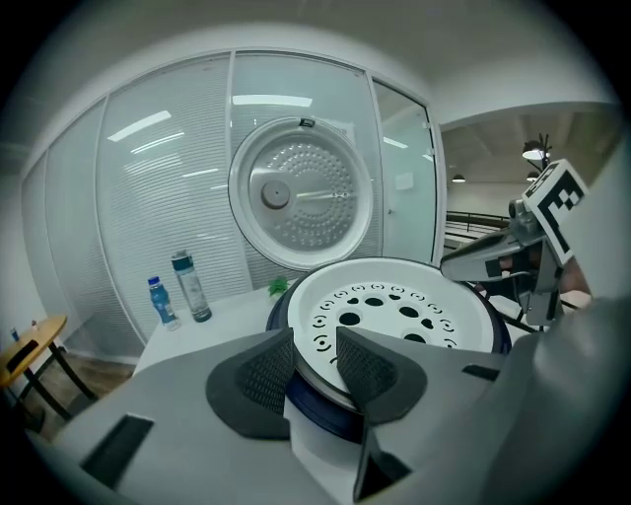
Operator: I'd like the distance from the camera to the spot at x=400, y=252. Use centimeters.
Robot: approximately 208.6 cm
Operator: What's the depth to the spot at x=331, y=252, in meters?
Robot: approximately 0.275 m
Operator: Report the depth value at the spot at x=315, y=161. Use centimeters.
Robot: approximately 23.7 cm
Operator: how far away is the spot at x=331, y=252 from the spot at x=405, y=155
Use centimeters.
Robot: approximately 162.0 cm
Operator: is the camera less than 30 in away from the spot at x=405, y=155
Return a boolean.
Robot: false
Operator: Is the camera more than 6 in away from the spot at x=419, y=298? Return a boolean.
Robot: true
